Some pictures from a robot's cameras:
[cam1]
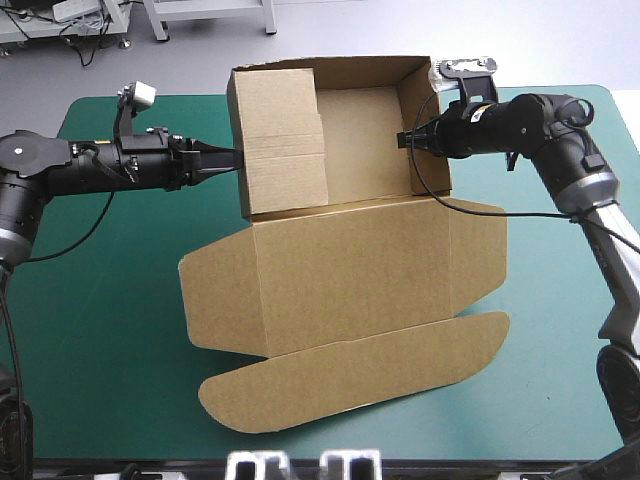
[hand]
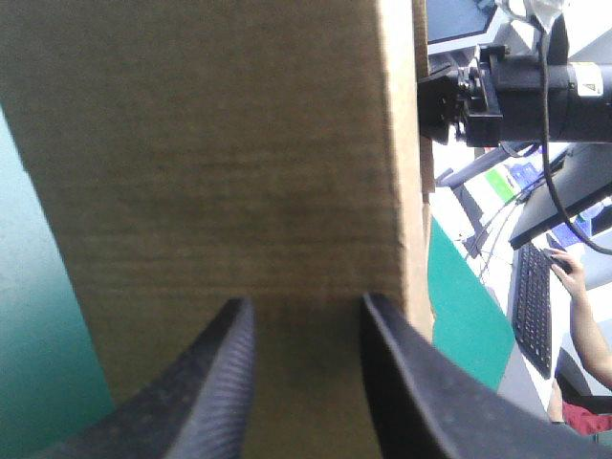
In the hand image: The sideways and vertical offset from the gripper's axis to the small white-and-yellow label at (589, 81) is 20.8 cm to the right and 3.4 cm up.
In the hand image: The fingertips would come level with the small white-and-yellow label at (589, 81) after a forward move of 25.1 cm.
